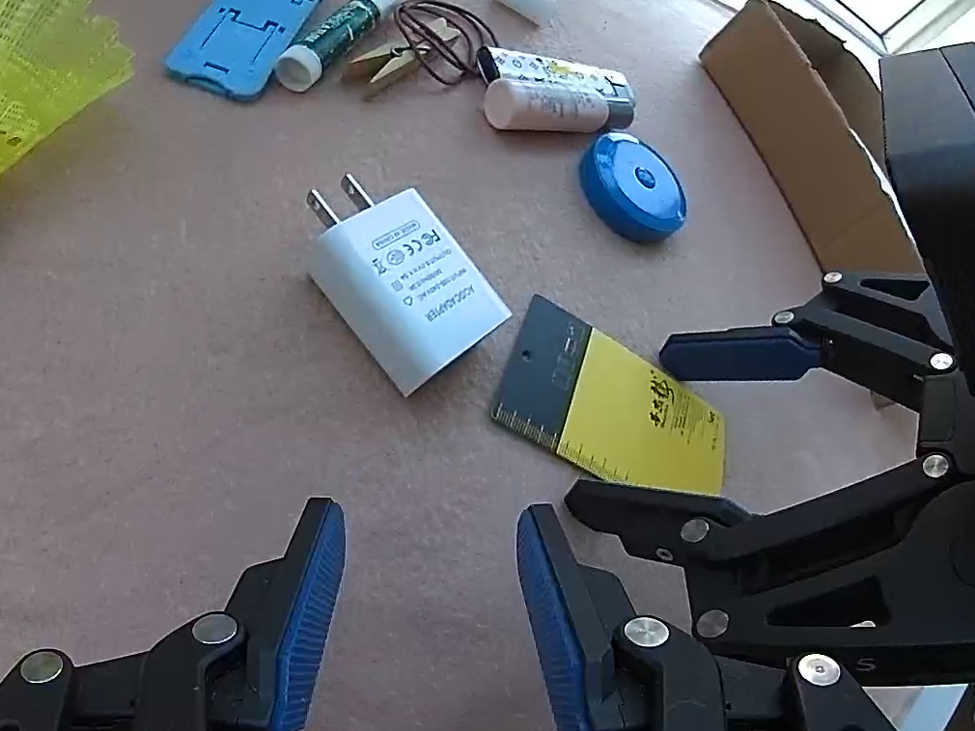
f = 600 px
Query: If the camera turned toward the yellow shuttlecock and badly overshot, from which edge of the view would the yellow shuttlecock leave, right or left?
Result: Right
Query: In photo terms, if a rope tied to the blue phone stand at (245, 31) is pulled rightwards, does the blue phone stand at (245, 31) move toward the centre or away from the centre?
Result: Toward the centre
Query: In a y-up frame laid over the photo, is the y component of the offset vector from the green tube toward the blue round tape measure negative or positive?
Result: Negative
Query: If the arm drove the camera straight at either of the blue round tape measure or the yellow shuttlecock at the same speed, which would leave less time to stop before impact?
Result: The yellow shuttlecock
Query: Suppose a calibration error shifted a marker from the green tube to the yellow shuttlecock. In which direction is the shift, right or left?
Result: Left
Query: From the camera's view, does putting your hand on the right side of the green tube and pushing move the green tube toward the blue round tape measure?
Result: No
